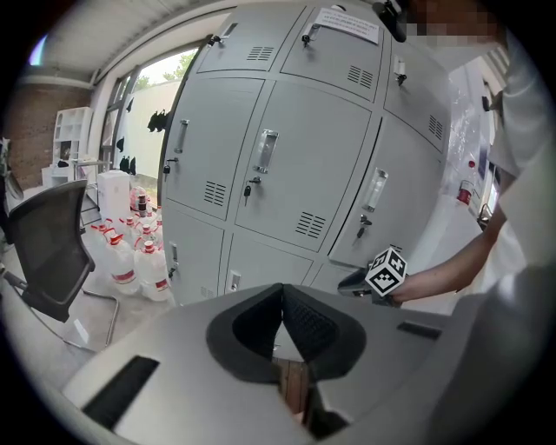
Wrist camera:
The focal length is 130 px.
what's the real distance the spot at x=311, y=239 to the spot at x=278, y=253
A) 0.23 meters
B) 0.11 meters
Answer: B)
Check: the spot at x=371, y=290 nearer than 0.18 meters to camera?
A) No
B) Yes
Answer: A)
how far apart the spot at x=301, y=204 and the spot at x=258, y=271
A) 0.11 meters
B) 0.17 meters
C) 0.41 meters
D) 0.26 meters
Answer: D)
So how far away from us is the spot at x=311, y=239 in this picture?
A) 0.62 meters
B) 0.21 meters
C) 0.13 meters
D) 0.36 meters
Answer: D)
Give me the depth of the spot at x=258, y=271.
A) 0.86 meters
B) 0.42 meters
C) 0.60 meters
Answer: B)
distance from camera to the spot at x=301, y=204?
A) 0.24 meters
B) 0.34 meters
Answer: B)
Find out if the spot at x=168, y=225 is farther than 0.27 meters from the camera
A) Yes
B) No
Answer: A)
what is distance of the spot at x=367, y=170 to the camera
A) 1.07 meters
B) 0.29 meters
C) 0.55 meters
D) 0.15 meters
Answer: B)
